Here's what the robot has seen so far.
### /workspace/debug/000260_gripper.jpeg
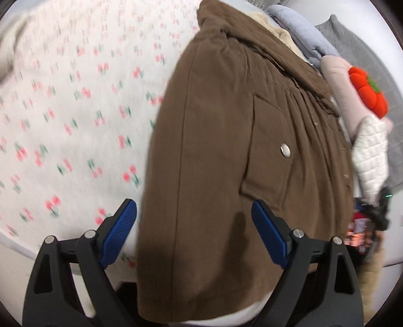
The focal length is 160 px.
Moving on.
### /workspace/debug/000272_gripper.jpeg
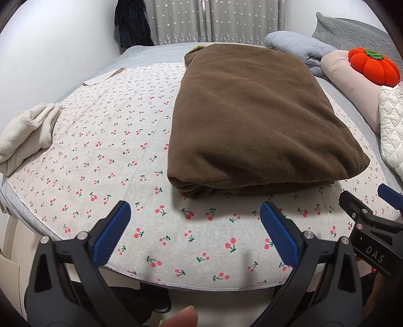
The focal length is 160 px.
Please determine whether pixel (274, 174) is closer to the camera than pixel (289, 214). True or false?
true

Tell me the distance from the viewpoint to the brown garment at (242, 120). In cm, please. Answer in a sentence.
In camera coordinates, the brown garment at (242, 120) has a depth of 16.2 cm.

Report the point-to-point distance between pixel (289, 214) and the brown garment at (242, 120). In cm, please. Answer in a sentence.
The direct distance between pixel (289, 214) and the brown garment at (242, 120) works out to 13.5 cm.

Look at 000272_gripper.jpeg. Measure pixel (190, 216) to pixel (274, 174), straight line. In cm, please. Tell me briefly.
The distance from pixel (190, 216) to pixel (274, 174) is 10.9 cm.

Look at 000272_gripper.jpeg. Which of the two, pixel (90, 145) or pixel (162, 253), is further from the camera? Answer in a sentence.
Of pixel (90, 145) and pixel (162, 253), the more remote from the camera is pixel (90, 145).

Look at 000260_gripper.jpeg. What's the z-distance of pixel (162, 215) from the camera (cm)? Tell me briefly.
The camera depth at pixel (162, 215) is 10.4 cm.

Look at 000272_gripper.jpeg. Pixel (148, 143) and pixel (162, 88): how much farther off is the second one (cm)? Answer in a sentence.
The front-to-back separation from pixel (148, 143) back to pixel (162, 88) is 13.5 cm.

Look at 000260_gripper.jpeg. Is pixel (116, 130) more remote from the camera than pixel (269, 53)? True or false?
false

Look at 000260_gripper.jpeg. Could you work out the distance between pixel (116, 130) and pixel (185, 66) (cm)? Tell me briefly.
distance from pixel (116, 130) to pixel (185, 66) is roughly 10.3 cm

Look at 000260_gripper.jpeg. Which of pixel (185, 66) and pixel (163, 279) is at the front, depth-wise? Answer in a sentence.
Of pixel (185, 66) and pixel (163, 279), the shallower in depth is pixel (163, 279).

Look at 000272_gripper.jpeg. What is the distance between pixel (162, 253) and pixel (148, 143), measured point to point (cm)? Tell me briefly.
The Euclidean distance from pixel (162, 253) to pixel (148, 143) measures 18.2 cm.

